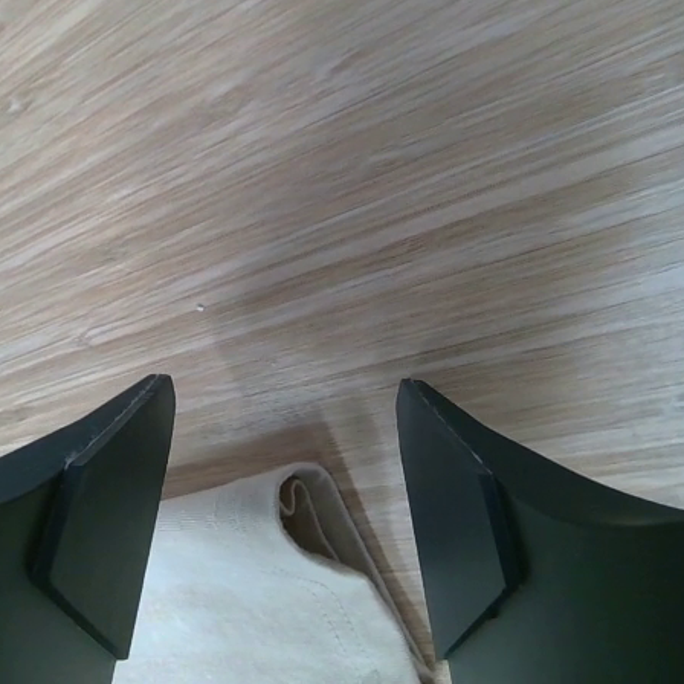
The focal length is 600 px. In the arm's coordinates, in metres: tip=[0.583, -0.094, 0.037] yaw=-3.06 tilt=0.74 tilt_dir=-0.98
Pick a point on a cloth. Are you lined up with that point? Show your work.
Cloth: at (264, 591)
Going straight down, the gripper lands at: (305, 370)
Error right in the image ≈ -0.009 m
Error up in the image ≈ -0.069 m
Image right, in the arm's axes = (cos(yaw), sin(yaw)) = (cos(-3.06), sin(-3.06)) = (-0.997, -0.082)
Image up, in the arm's axes = (-sin(yaw), cos(yaw)) = (0.082, -0.997)
Move = error right · image right + error up · image up = -0.009 · (-0.997, -0.082) + (-0.069) · (0.082, -0.997) = (0.003, 0.070) m
Target = tip + move = (0.583, -0.094) + (0.003, 0.070) = (0.586, -0.024) m
Length of the move = √(0.003² + 0.070²) = 0.070 m
Lined up (within 0.02 m)? 0.070 ≥ 0.02, so no
